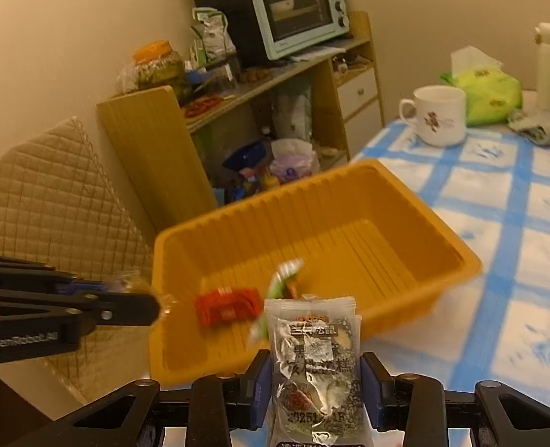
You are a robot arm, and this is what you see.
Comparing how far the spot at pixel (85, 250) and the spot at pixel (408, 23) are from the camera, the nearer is the spot at pixel (85, 250).
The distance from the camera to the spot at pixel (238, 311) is 357 mm.
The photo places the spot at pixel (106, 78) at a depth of 958 mm.
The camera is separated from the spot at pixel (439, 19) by 1058 mm.
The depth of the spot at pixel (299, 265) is 364 mm.
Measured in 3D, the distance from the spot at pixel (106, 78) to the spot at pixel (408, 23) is 1026 mm.
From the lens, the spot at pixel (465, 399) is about 77 mm away.
